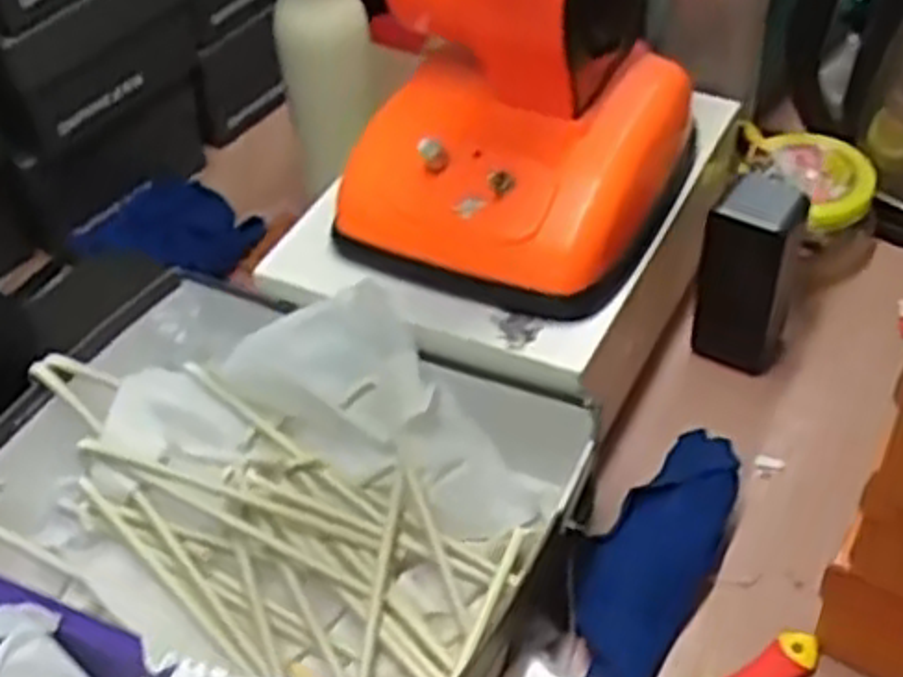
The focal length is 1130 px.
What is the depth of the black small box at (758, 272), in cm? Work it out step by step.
Endpoints: (765, 169), (729, 368)
Physical size ≈ 13.5 cm
Apparent size = sqrt((765 - 729)^2 + (368 - 169)^2) = 202 px
Depth = focal length * physical size / apparent size = 1130 * 13.5 / 202 = 75.5 cm
